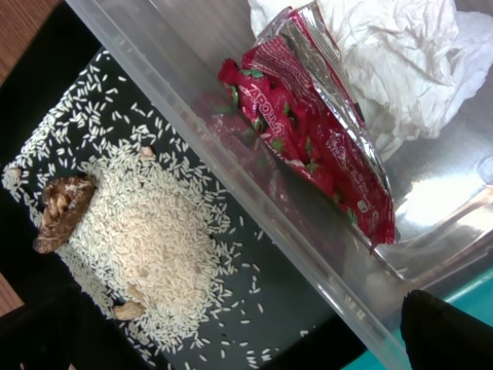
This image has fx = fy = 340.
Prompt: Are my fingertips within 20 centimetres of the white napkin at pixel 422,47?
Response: yes

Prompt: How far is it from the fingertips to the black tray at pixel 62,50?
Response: From the fingertips, the distance to the black tray at pixel 62,50 comes to 218 millimetres.

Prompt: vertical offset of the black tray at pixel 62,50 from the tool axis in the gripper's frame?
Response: In the end effector's frame, the vertical correction needed to align with the black tray at pixel 62,50 is 56 millimetres up.

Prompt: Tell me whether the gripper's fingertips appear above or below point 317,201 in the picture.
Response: In the picture, the gripper's fingertips are below point 317,201.

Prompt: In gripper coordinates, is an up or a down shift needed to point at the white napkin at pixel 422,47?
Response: For pointing at the white napkin at pixel 422,47, the required vertical shift in the end effector's frame is up.

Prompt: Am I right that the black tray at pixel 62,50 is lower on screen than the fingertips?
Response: No.

